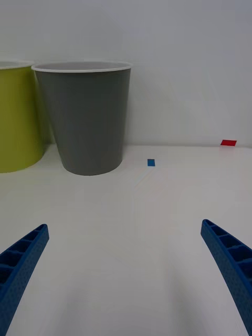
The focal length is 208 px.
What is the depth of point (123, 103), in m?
0.438
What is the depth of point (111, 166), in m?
0.499
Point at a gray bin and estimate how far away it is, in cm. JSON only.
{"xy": [86, 118], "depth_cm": 40.3}
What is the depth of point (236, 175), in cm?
49.5
